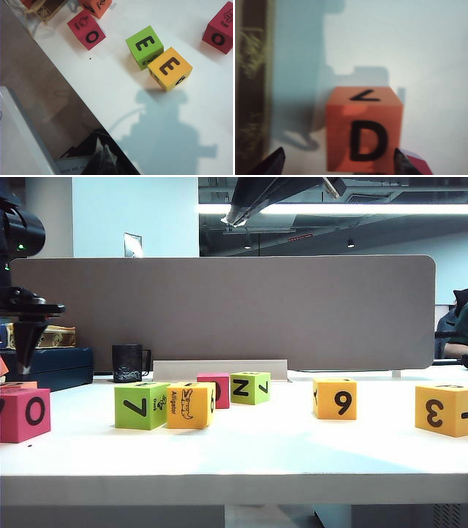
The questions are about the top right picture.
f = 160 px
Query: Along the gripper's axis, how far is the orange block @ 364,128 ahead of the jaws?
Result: Approximately 2 centimetres.
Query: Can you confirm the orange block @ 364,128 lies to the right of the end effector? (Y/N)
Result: Y.
